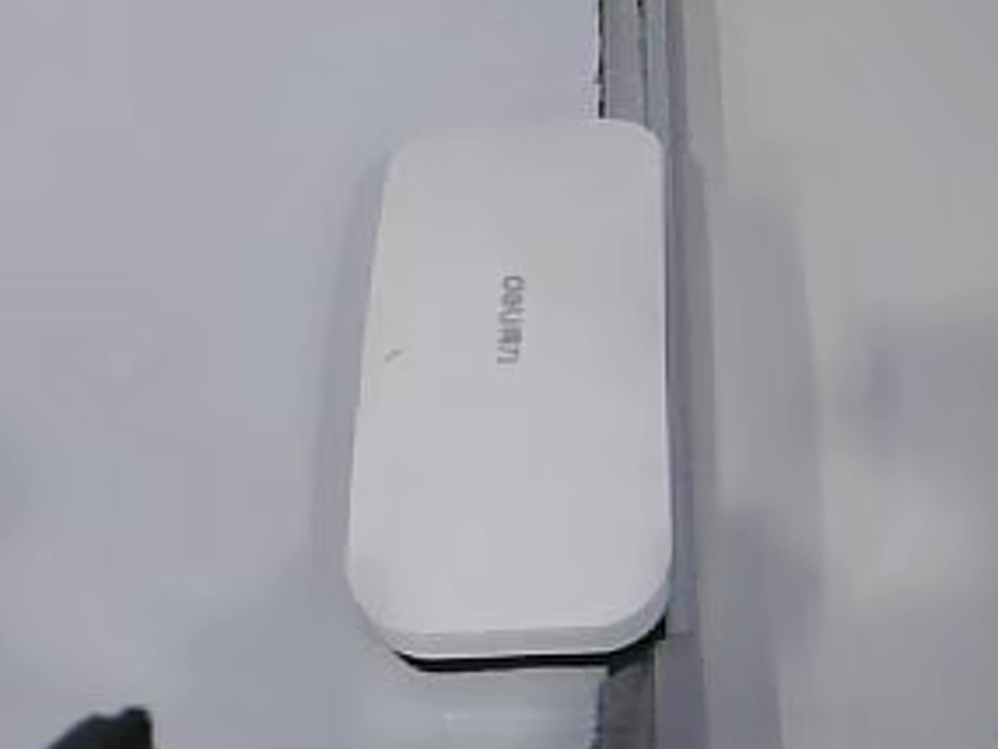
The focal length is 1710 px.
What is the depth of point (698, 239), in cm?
39.5
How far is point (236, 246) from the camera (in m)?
0.400
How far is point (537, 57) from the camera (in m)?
0.425
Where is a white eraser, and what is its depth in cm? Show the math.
Pixel: (506, 498)
Edges: (362, 392), (667, 392)
Size in pixels = 667 − 362 = 305 px
Physical size ≈ 5.9 cm
Distance = focal length × physical size ÷ size in pixels = 1710 × 5.9 ÷ 305 = 33.1 cm
